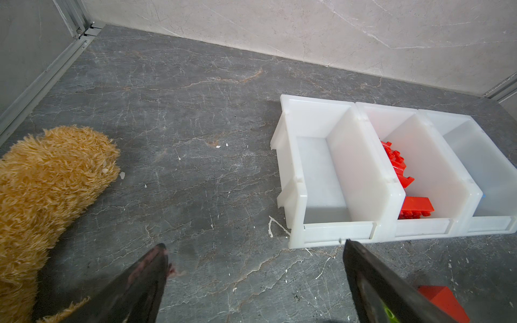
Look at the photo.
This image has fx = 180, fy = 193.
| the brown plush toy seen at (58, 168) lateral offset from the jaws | 16.6 cm to the left |
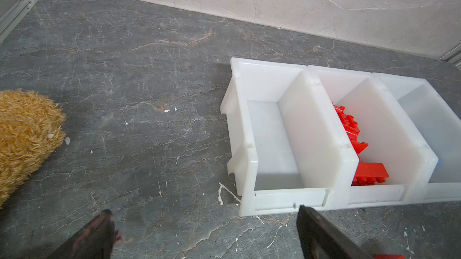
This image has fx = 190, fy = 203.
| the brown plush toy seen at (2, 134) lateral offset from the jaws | 16.7 cm to the left |
